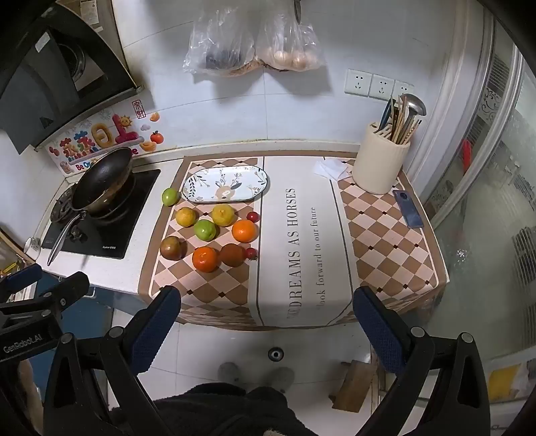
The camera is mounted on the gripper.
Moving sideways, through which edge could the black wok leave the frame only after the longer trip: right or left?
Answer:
Right
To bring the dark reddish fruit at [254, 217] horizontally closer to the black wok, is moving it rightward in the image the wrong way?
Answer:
Yes
